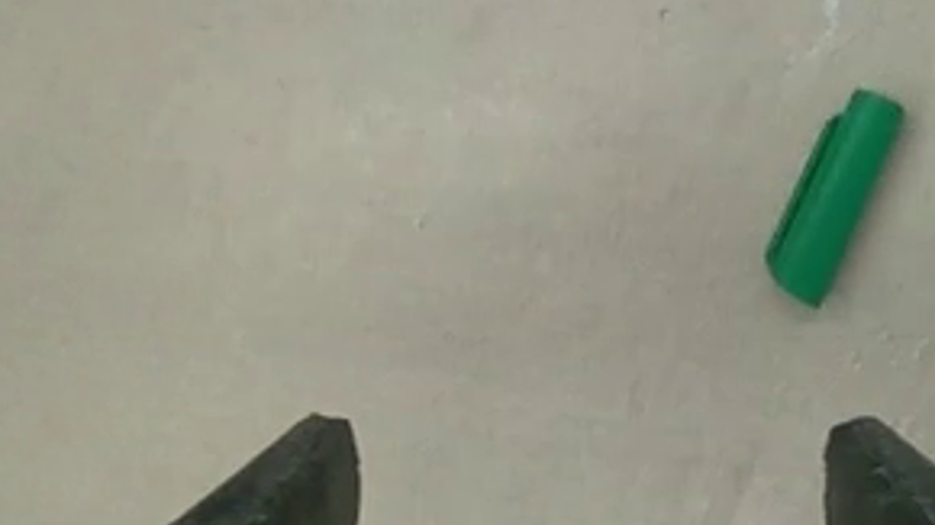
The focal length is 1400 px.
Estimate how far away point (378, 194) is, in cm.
30.4
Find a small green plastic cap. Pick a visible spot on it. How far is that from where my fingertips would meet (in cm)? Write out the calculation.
Where the fingertips would meet: pixel (591, 451), depth ≈ 15.0 cm
Small green plastic cap: pixel (849, 152), depth ≈ 26.4 cm
Ahead = object depth − fingertip depth = 26.4 − 15.0 = 11.4 cm
Right of the fingertips ≈ 4.8 cm
Down from the fingertips ≈ -4.4 cm
Distance = √(ahead² + right² + down²) = √(11.4² + 4.8² + (-4.4)²) = 13.1 cm
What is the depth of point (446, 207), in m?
0.300
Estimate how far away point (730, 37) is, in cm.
27.9
